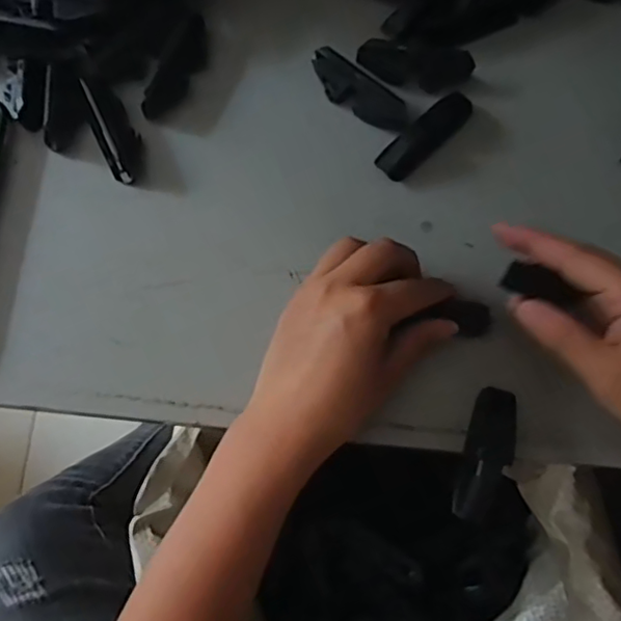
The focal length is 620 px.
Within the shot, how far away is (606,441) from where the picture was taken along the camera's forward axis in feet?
1.154

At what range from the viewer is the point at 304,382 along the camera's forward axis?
30.9cm

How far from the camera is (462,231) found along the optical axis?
1.283 feet

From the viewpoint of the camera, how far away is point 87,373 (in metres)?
0.353

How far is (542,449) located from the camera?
1.194 ft

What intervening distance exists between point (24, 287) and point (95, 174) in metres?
0.083

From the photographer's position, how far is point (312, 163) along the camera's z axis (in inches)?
15.65

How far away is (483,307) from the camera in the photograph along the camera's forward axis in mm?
372

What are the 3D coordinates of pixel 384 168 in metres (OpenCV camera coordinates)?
(0.045, -0.087, 0.391)

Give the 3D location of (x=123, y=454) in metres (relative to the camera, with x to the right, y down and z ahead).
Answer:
(-0.191, 0.146, 0.608)

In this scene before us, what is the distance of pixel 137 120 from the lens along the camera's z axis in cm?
39.8

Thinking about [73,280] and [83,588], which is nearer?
[73,280]

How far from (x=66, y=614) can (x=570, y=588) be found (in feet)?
1.183

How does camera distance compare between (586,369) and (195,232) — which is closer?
(586,369)

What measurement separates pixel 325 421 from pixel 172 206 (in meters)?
0.171

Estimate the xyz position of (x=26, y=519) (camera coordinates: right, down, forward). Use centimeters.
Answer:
(-23.2, 17.1, 47.9)

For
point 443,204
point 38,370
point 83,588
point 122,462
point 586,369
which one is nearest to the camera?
point 586,369

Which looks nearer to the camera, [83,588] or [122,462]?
[83,588]

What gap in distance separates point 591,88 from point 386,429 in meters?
0.255

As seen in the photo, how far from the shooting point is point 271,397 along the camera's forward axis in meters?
0.317

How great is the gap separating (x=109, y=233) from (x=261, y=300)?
0.335 ft

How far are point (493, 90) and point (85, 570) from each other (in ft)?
1.514

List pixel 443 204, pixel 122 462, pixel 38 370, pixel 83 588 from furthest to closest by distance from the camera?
1. pixel 122 462
2. pixel 83 588
3. pixel 443 204
4. pixel 38 370
